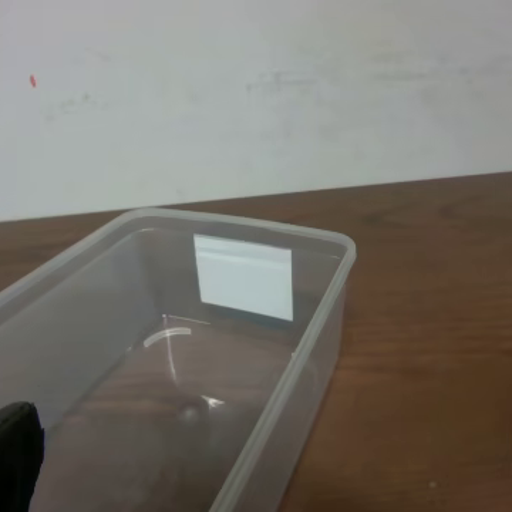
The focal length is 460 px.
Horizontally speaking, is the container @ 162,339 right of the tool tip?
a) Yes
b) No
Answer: b
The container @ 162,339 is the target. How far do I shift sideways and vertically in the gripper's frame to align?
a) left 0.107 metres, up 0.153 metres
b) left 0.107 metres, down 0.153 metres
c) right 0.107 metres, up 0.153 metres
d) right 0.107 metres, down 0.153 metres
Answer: b
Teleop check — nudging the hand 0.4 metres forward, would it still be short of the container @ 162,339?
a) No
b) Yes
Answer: a
